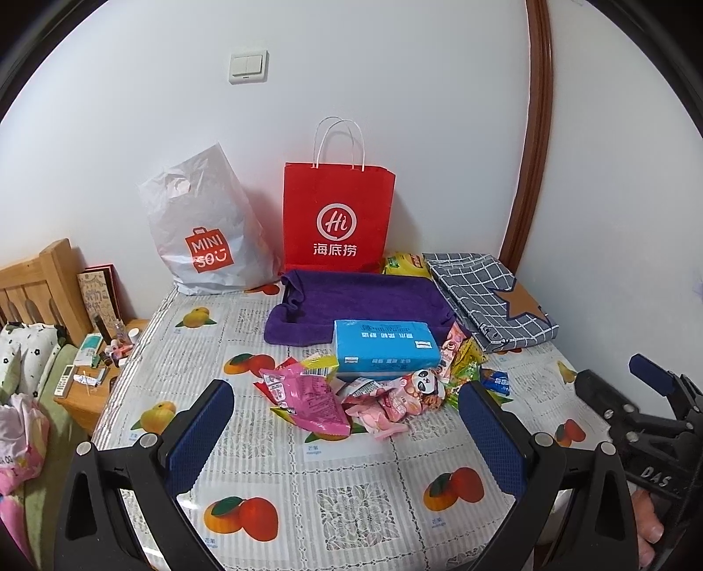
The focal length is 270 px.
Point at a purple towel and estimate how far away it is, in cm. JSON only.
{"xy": [365, 303], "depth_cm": 57.6}
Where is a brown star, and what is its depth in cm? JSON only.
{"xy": [521, 300], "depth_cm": 58.4}
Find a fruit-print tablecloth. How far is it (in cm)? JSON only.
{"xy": [352, 496], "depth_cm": 24.3}
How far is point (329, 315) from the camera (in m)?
0.531
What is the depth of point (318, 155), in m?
0.563
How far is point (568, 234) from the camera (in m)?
0.533
